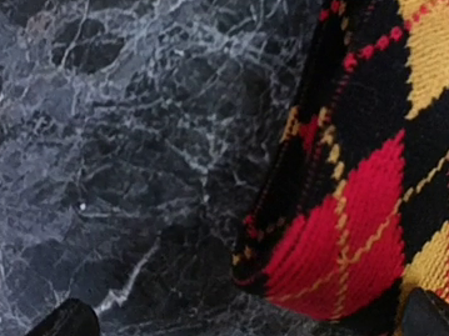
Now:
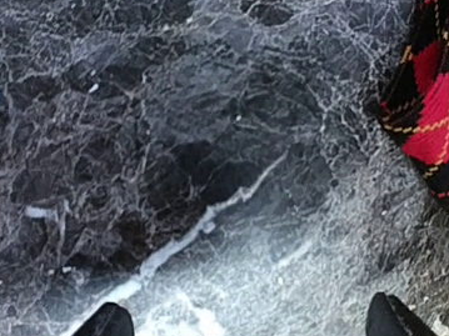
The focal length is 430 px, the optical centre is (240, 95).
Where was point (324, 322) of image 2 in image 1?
out of view
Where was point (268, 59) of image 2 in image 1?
[101, 119]
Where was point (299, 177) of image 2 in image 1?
[186, 271]
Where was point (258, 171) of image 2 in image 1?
[126, 269]
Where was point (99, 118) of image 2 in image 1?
out of view
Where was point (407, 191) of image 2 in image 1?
hidden
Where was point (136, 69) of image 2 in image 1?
out of view
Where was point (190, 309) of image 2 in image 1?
out of view
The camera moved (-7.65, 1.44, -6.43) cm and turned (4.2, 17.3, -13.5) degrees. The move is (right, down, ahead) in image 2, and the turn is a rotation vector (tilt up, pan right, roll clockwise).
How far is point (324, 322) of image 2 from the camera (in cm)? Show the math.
Match in image 1: out of view, so can't triangulate
Estimated depth ≈ 15.6 cm
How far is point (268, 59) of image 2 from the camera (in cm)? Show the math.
Match in image 1: (101, 119)
Lens distortion: too large to triangulate
Estimated depth ≈ 15.5 cm
